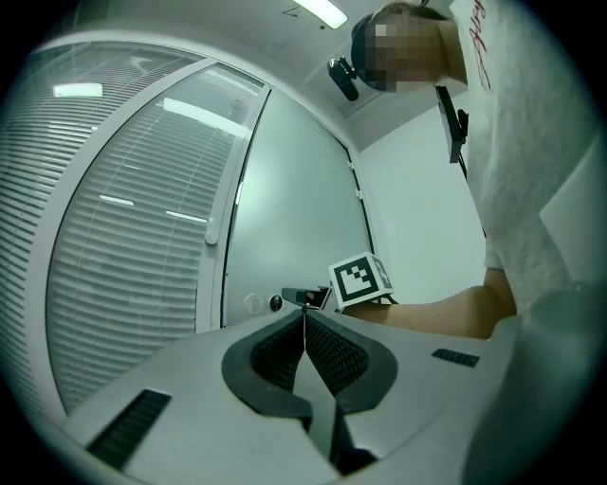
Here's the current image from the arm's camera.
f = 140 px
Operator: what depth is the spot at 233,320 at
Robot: About 31.0 centimeters from the camera.
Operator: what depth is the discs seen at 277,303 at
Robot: About 39.5 centimeters from the camera.
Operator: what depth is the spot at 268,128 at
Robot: About 56.7 centimeters from the camera.
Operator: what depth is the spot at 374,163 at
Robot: About 121.9 centimeters from the camera.
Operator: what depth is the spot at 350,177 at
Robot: About 100.8 centimeters from the camera.
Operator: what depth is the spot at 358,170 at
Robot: About 110.9 centimeters from the camera.
